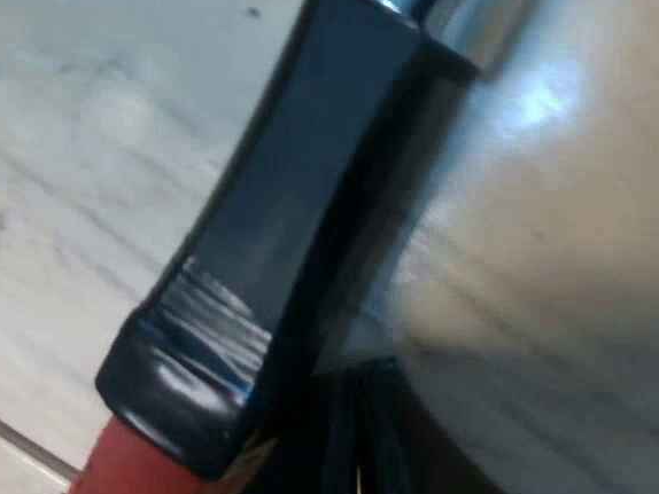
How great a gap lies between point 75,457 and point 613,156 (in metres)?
0.118

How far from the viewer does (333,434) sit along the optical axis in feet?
0.279

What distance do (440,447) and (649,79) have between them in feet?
0.179

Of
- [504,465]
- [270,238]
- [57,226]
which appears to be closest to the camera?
[270,238]

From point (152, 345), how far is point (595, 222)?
2.50 inches

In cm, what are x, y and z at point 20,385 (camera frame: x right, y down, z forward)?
(-6.4, 2.9, 14.8)

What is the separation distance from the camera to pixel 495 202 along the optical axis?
102 mm

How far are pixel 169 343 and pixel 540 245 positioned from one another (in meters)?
0.054

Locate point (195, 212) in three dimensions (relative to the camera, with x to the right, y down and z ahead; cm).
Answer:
(-2.3, -0.6, 12.3)

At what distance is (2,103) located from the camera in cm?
13.3

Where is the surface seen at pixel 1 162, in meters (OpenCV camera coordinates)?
(-0.062, -0.016, 0.137)

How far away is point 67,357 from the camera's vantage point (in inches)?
5.56

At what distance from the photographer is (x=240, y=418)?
0.305 feet

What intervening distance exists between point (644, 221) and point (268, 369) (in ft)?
0.179

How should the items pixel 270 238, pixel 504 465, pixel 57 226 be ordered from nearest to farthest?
pixel 270 238, pixel 504 465, pixel 57 226

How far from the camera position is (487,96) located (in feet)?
0.326

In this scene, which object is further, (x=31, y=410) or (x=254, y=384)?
(x=31, y=410)

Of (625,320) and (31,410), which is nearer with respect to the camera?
(625,320)

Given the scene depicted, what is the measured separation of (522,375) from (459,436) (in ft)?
0.050

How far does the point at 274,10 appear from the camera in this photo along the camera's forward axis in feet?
0.358

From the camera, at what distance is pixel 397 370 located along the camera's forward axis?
110 mm

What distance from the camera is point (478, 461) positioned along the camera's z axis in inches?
4.41

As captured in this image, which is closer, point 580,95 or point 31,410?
point 580,95
